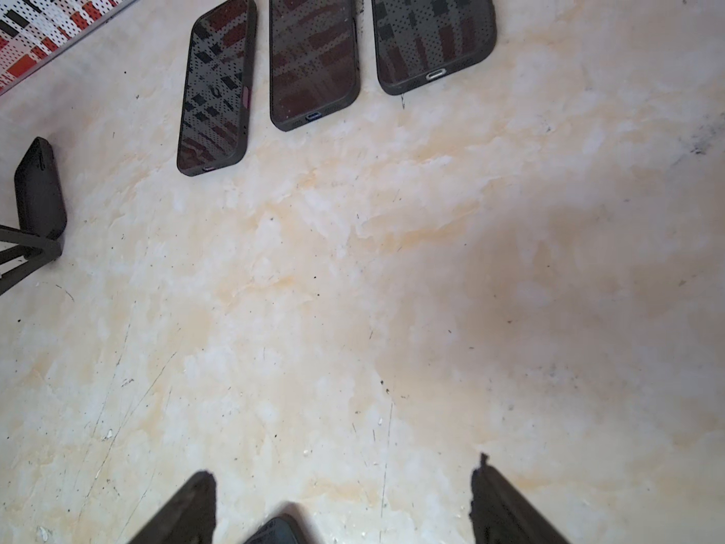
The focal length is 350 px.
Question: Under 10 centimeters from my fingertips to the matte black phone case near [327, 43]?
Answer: No

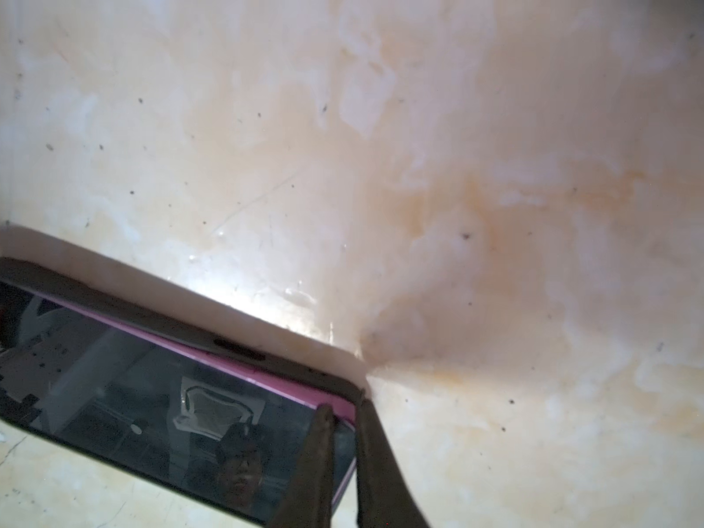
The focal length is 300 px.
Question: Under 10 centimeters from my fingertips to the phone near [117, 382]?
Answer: Yes

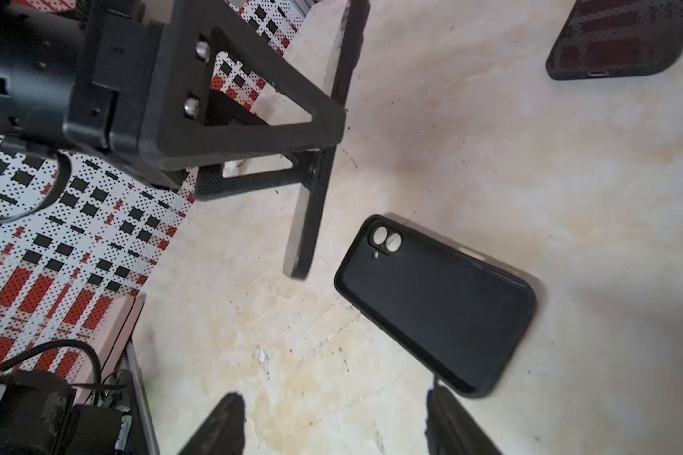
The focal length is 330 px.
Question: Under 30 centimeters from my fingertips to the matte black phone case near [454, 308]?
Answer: Yes

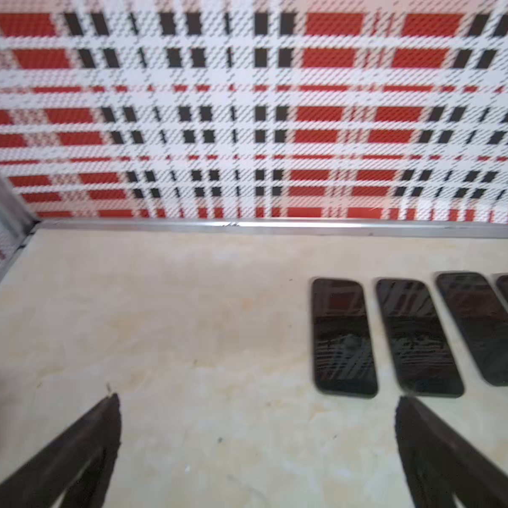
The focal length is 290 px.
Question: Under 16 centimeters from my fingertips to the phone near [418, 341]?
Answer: No

